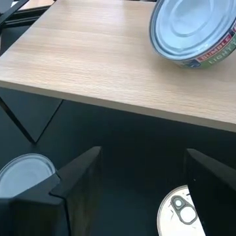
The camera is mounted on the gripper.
To bring the fingertips to the green-labelled tin located at 199,29, the gripper must move 2.1 inches right, 2.5 inches up and 4.0 inches forward.
